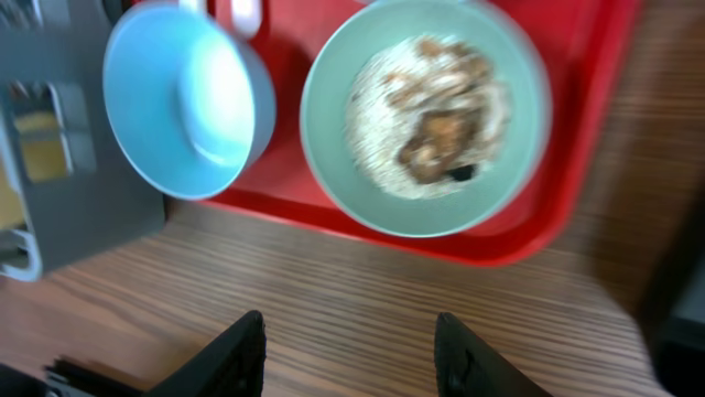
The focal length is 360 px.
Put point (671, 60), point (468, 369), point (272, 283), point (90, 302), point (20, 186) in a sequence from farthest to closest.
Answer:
point (90, 302) → point (272, 283) → point (20, 186) → point (671, 60) → point (468, 369)

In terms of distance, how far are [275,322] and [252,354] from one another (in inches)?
9.73

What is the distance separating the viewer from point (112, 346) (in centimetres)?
41.4

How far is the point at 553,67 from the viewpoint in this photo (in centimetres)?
19.0

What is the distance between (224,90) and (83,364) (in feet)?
1.394

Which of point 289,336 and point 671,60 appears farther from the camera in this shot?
point 289,336

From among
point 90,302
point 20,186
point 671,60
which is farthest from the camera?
point 90,302

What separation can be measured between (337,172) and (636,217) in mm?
172

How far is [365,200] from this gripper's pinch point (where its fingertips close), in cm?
12.4

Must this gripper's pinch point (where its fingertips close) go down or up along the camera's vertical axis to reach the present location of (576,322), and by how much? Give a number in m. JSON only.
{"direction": "down", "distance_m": 0.045}

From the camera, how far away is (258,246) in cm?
29.7

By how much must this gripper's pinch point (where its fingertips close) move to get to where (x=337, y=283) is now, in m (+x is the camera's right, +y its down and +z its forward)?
(-0.009, 0.033, 0.186)

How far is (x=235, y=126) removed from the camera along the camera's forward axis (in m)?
0.265

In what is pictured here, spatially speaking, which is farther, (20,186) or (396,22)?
(20,186)

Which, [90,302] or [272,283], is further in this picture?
[90,302]

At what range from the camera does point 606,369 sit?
0.755ft

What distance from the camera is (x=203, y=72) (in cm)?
26.0

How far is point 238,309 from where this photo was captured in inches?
12.84

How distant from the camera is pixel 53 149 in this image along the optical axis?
235 millimetres

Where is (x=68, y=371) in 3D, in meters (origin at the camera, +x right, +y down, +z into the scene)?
(-0.354, 0.219, 0.448)

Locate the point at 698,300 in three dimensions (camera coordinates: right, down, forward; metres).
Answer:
(0.169, 0.050, 0.172)

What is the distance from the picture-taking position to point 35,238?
22.9 cm

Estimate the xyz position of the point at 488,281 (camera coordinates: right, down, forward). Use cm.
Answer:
(9.4, 5.6, 24.0)

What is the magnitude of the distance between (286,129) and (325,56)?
0.080 metres

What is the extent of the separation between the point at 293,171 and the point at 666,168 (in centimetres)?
22.2

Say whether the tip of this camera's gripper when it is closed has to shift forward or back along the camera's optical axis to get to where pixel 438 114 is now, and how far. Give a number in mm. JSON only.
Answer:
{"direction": "forward", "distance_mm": 97}

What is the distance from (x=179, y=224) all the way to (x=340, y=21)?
8.76 inches
